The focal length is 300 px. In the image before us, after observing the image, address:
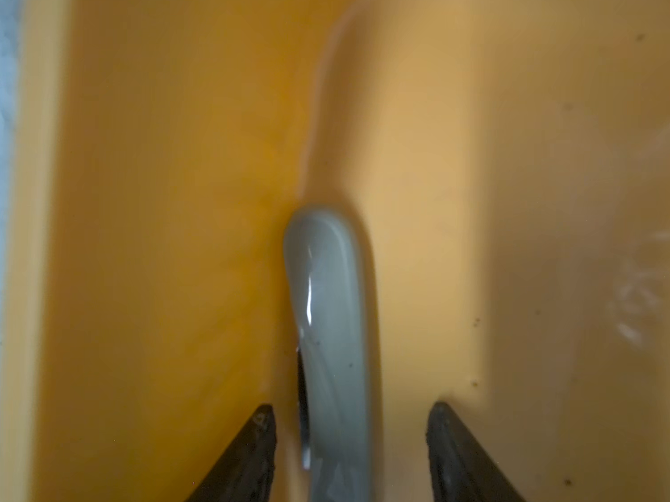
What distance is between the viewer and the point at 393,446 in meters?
0.10

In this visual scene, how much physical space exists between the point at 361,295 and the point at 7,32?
14.2 cm

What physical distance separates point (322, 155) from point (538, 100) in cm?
6.3

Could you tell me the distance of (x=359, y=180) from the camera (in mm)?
91

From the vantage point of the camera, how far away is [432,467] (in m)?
0.09

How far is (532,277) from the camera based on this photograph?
0.287 feet

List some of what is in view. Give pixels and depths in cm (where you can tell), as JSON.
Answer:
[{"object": "box", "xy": [172, 208]}, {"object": "fruit knife", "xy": [328, 320], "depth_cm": 9.0}]

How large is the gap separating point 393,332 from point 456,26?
86 mm

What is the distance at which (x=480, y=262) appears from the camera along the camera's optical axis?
0.292 feet

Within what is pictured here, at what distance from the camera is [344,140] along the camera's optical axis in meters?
0.09

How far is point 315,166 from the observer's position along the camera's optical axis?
0.09 metres

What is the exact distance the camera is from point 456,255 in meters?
0.09

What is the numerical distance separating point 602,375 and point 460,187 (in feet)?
0.23

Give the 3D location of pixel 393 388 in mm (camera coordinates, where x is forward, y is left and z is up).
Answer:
(96, -19, -41)

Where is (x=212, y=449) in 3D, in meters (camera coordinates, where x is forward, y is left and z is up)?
(0.081, 0.032, -0.049)
